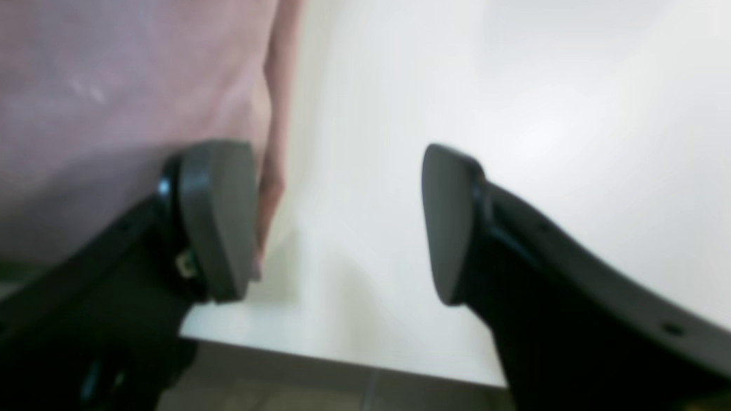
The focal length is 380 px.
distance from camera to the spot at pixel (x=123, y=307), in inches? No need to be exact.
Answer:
3 in
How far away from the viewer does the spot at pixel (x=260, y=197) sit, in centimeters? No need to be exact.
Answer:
17 cm
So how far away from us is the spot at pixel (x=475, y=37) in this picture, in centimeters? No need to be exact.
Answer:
18 cm
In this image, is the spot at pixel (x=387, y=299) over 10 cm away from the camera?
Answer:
yes
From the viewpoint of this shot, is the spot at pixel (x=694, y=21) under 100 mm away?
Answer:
no
